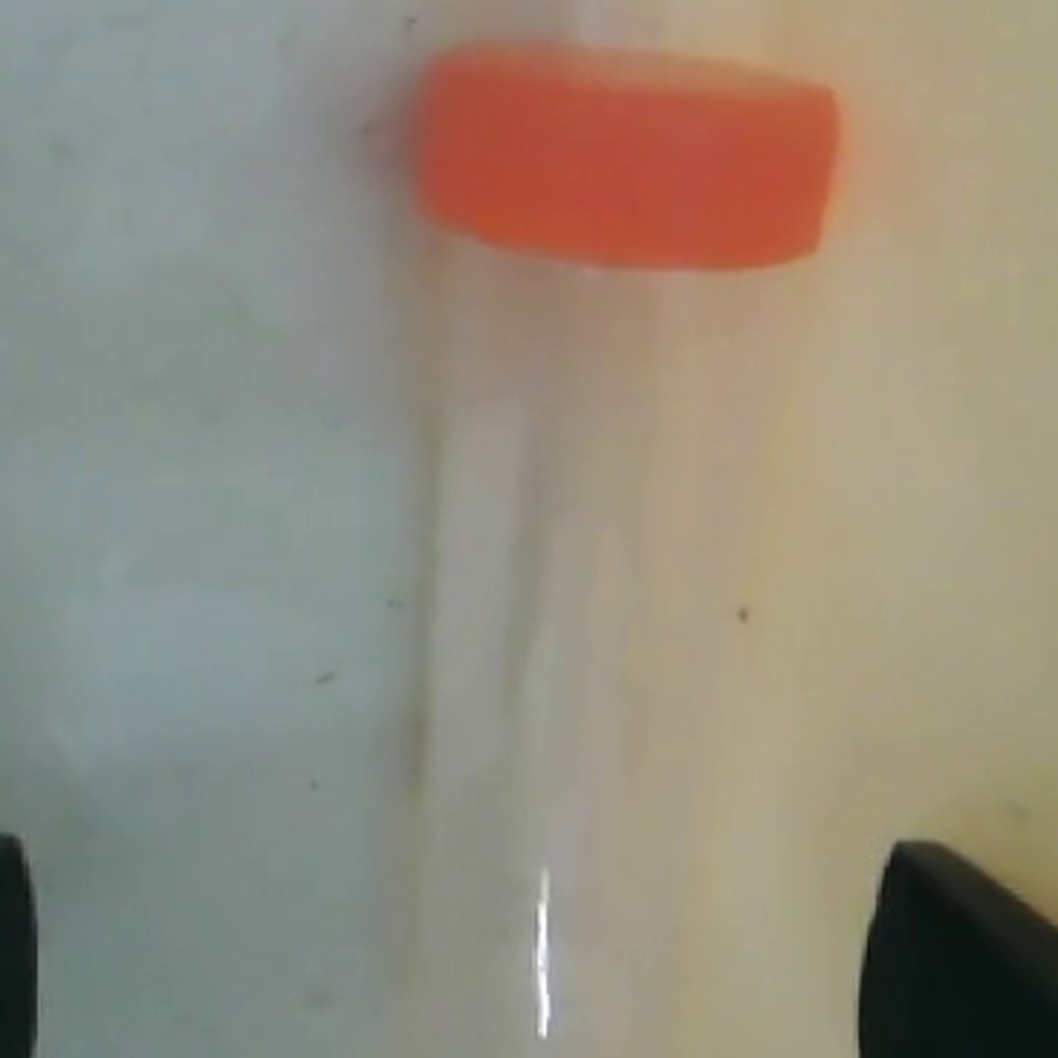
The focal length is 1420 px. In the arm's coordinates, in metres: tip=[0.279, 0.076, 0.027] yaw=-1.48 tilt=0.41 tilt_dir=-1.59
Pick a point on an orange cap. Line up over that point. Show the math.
Orange cap: at (628, 160)
Going straight down, the gripper lands at: (345, 768)
Offset right in the picture ≈ 0.017 m
Offset up in the picture ≈ 0.062 m
Picture right, in the arm's axes = (cos(yaw), sin(yaw)) = (cos(-1.48), sin(-1.48)) = (0.091, -0.996)
Picture up, in the arm's axes = (-sin(yaw), cos(yaw)) = (0.996, 0.091)
Move = offset right × picture right + offset up × picture up = 0.017 × (0.091, -0.996) + 0.062 × (0.996, 0.091) = (0.063, -0.011) m
Goal = tip + move = (0.279, 0.076) + (0.063, -0.011) = (0.342, 0.065) m
Distance to move = √(0.063² + (-0.011)²) = 0.064 m
Lined up to begin with (within 0.02 m)? 0.064 ≥ 0.02, so no
